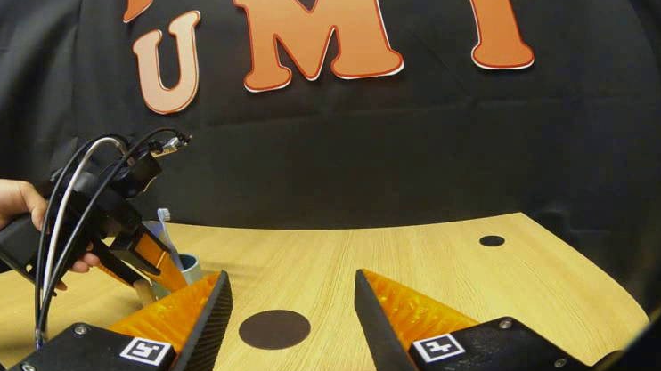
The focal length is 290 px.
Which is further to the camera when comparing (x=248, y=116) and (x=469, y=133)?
(x=248, y=116)

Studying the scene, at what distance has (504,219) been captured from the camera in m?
0.564

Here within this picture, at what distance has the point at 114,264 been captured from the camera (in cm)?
26.2

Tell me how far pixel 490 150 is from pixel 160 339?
2.032 ft

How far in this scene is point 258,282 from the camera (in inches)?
18.70

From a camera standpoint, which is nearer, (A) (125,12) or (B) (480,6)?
(B) (480,6)

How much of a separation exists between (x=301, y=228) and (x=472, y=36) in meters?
0.648

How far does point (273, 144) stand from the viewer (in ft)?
2.166

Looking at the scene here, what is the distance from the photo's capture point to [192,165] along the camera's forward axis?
0.743 meters

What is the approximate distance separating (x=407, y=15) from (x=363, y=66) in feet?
0.523

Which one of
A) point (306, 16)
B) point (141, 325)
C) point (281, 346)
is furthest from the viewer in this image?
point (306, 16)

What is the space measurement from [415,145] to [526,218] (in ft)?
1.104

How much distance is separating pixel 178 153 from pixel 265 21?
19.17 inches

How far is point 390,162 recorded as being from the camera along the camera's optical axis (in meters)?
0.604

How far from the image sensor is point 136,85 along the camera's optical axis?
708 mm

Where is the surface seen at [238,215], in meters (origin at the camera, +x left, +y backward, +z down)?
(0.253, -0.764, 0.100)

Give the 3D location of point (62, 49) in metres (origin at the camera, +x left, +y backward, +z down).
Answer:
(1.006, -0.590, -0.562)

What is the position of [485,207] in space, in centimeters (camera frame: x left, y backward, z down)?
(-35.6, -58.6, 6.7)

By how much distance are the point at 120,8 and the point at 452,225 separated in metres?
1.313

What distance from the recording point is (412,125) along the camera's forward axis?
559mm

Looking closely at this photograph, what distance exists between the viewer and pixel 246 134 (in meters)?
0.669

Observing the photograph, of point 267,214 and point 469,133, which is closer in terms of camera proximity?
point 469,133

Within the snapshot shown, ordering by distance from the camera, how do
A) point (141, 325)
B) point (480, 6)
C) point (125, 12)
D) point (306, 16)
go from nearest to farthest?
1. point (141, 325)
2. point (480, 6)
3. point (306, 16)
4. point (125, 12)
